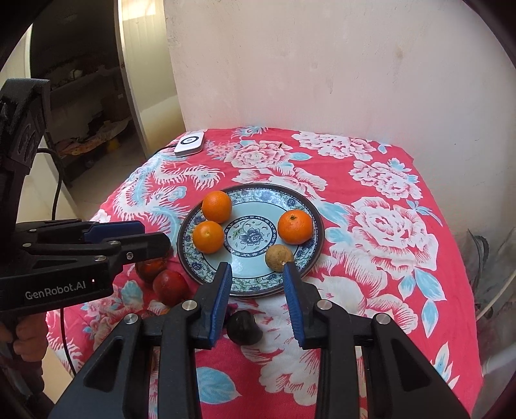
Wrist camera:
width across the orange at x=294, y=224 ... 3cm
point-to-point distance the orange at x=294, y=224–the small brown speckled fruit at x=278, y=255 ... 3cm
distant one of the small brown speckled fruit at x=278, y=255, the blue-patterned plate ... the blue-patterned plate
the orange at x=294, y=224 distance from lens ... 18cm
